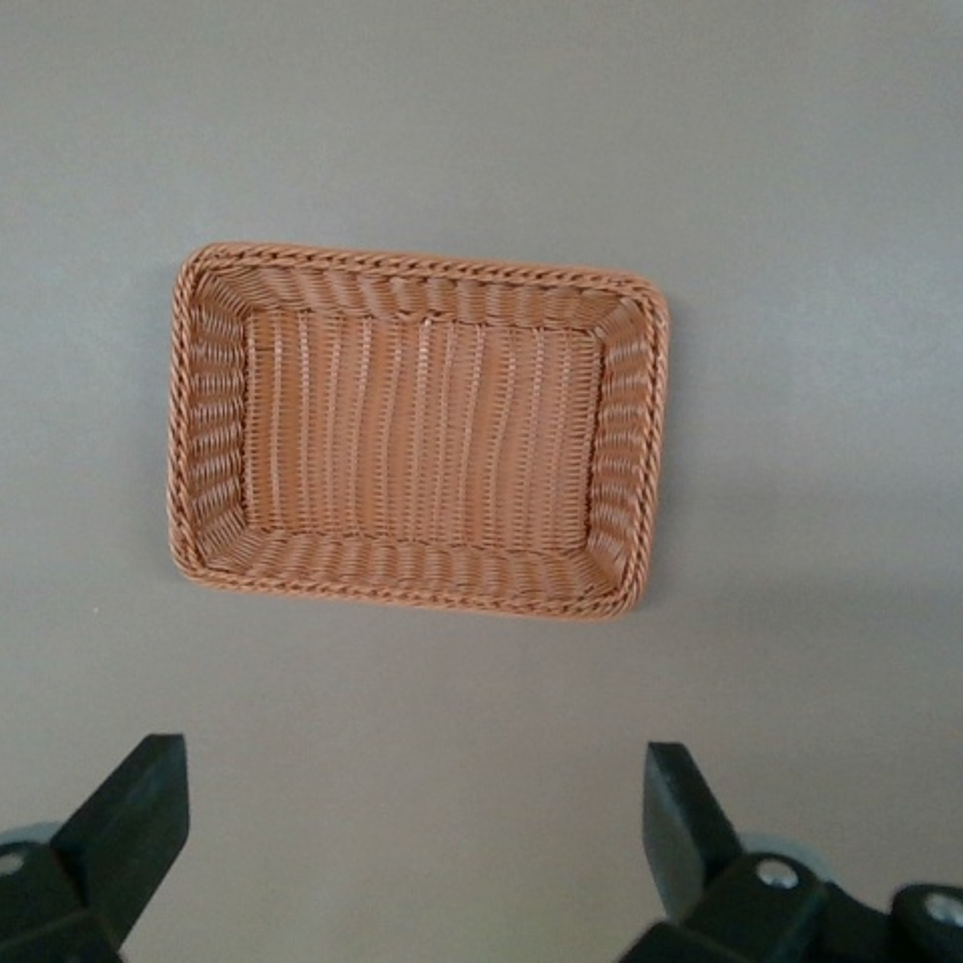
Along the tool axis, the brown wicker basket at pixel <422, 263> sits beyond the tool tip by 39.2 cm.
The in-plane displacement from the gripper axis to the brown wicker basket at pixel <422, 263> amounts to 2.0 cm to the left and 18.5 cm up.
